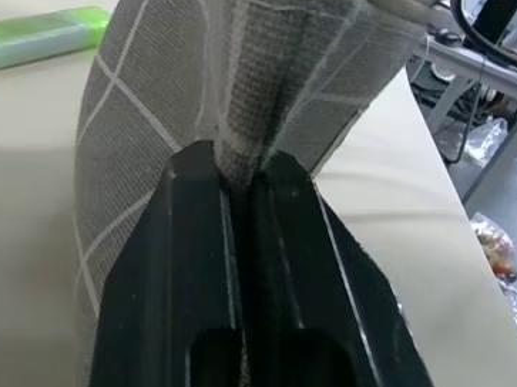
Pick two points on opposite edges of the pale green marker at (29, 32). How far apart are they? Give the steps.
Physical size ~ 2.4 cm
Endpoints: (26, 17), (35, 61)
Size in the image = sqrt((35 - 26)**2 + (61 - 17)**2) = 45 px
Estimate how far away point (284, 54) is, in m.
0.070
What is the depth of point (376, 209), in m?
0.292
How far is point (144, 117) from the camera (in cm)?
12.5
